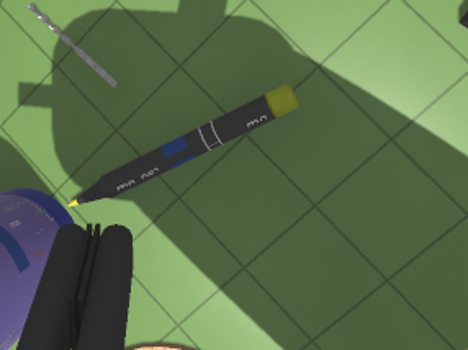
Whether the drill bit is to the gripper's right. Return a boolean. Answer: false
Is the drill bit still farther away than 32 centimeters along the line the tool tip is pointing? Return a boolean. Answer: false
Does the hand have to go higher or lower in its camera image to point at the spot at x=450, y=8? Answer: up
hmm, the marker... left of my hand or right? Answer: right
